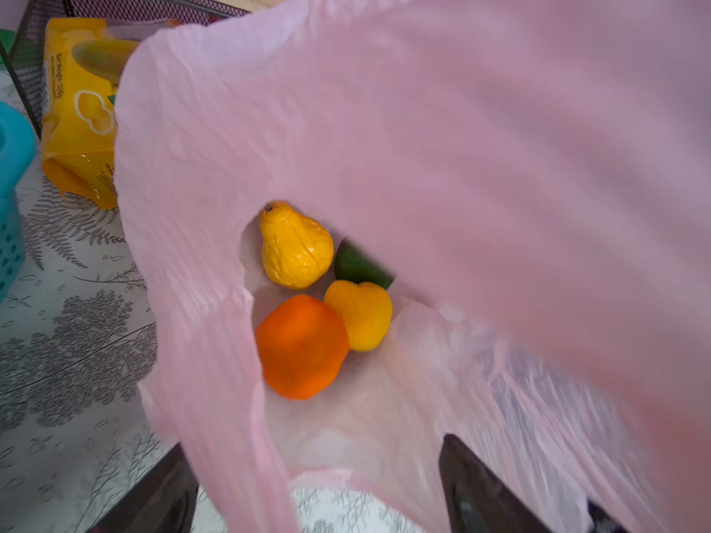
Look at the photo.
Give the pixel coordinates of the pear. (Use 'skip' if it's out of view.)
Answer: (295,247)
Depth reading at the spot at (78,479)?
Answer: about 6.6 inches
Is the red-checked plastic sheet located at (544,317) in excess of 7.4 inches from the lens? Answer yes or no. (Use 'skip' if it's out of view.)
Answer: skip
